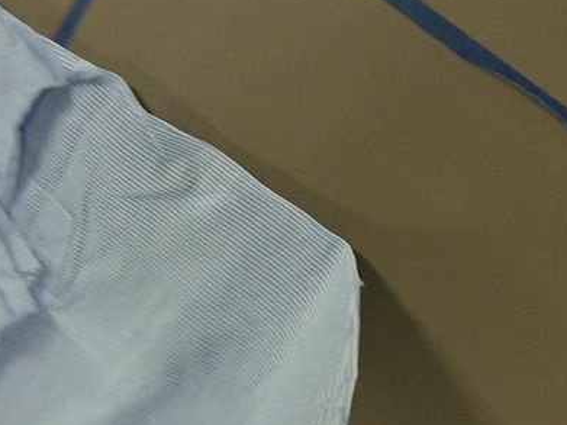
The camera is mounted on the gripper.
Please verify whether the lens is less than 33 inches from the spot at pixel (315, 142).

Yes

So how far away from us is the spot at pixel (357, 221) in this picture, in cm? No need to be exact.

Depth: 33 centimeters.

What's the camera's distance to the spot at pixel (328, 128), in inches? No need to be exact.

That's 13 inches.

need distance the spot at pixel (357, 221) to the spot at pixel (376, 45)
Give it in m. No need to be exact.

It comes to 0.09 meters.

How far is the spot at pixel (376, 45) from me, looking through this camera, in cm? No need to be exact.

That's 33 centimeters.

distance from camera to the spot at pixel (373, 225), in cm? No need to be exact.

I'd estimate 33 centimeters.

